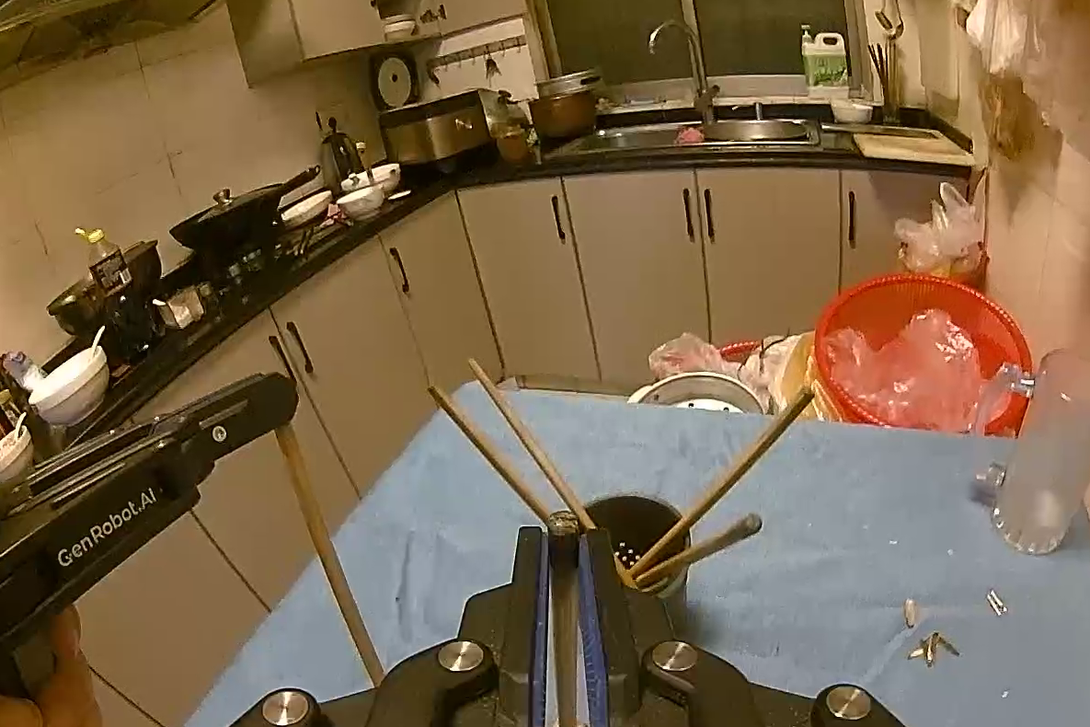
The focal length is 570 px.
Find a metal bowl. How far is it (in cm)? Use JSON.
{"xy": [690, 389], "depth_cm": 93.8}
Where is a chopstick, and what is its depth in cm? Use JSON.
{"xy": [715, 493], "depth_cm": 29.7}
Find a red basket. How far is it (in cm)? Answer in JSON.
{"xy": [878, 306], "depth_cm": 77.6}
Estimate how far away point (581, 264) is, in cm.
160.0
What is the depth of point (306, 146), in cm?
166.2
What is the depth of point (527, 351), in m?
1.886
